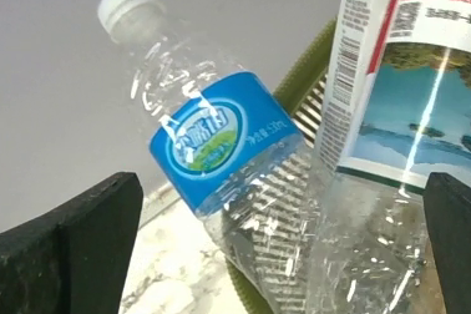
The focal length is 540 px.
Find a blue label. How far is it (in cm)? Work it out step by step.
Pixel: (232, 120)
Edges: (169, 181), (272, 96)
Size in pixels = sqrt((272 - 169)^2 + (181 - 96)^2) = 134 px
Real size ≈ 6.1 cm
Depth = focal length * real size / size in pixels = 540 * 6.1 / 134 = 24.6 cm
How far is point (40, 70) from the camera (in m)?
0.504
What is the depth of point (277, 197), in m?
0.232
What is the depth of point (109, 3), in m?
0.274
